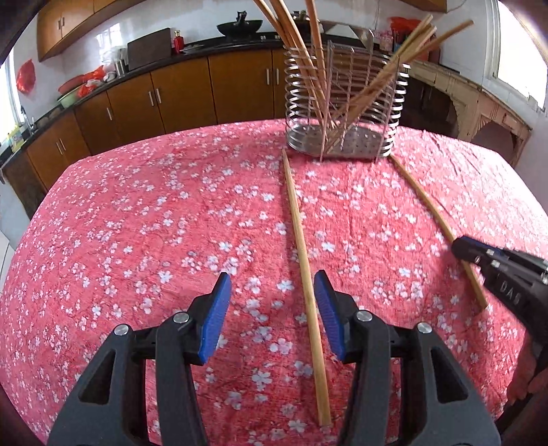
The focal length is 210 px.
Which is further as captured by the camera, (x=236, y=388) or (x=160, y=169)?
(x=160, y=169)

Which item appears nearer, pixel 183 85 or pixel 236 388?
pixel 236 388

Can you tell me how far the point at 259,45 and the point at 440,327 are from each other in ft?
4.554

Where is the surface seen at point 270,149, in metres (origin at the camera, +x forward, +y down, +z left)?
(0.260, -0.094, 0.004)

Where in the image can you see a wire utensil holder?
[298, 103]

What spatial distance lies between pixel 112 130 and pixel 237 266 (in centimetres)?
169.2

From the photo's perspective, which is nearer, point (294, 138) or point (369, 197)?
point (369, 197)

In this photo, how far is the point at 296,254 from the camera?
6.23 inches

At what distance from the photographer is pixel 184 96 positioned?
1.089 metres

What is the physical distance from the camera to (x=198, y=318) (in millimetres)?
76

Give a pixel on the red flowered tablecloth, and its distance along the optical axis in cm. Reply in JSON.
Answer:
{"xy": [137, 223], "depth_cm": 18.3}

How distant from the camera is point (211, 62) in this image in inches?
37.62

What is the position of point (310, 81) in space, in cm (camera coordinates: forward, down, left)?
(18.3, -14.7, -3.9)

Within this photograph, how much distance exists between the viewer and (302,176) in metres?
0.221

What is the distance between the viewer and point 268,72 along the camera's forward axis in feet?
3.440

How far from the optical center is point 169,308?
129mm

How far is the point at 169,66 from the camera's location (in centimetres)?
90.9

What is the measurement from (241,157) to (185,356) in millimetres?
227

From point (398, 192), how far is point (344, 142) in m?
0.091
